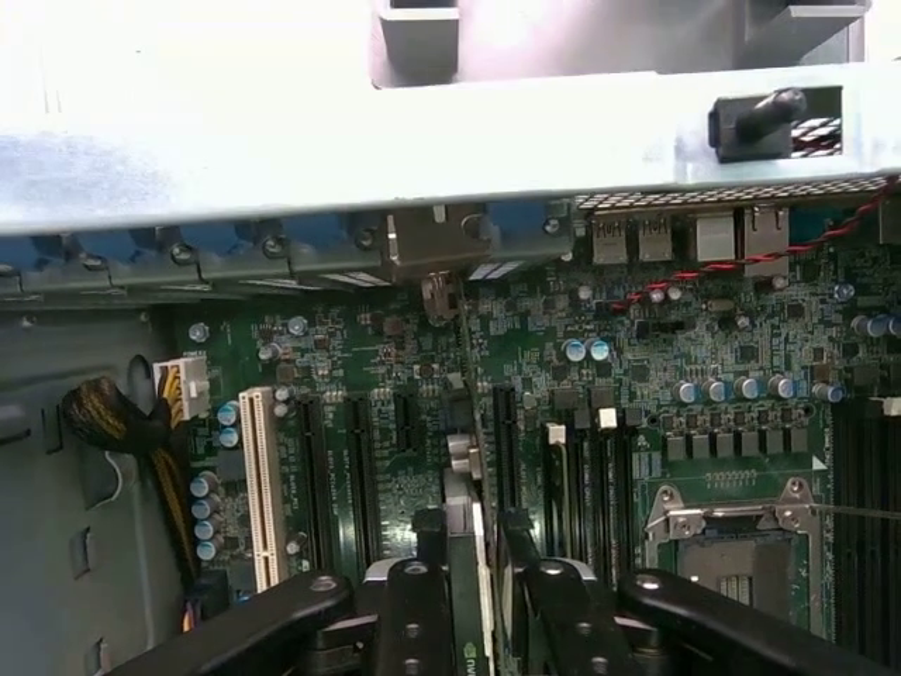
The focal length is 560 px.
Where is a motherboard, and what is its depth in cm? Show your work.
Pixel: (655, 423)
Edges: (193, 421), (835, 421)
Size in the image = 835 - 193 = 642 px
Real size ≈ 27.1 cm
Distance = focal length × real size / size in the image = 560 × 27.1 / 642 = 23.6 cm
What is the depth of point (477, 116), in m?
0.08
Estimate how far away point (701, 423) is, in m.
0.23
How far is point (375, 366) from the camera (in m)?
0.23
